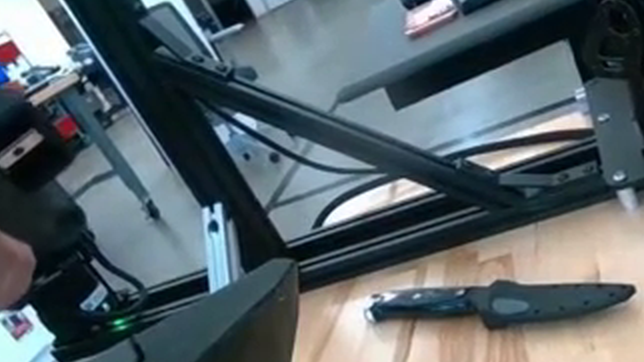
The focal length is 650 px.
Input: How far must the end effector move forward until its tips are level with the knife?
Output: 26.1 cm
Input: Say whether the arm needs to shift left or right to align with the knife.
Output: right
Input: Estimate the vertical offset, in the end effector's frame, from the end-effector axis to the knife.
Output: down: 16.4 cm
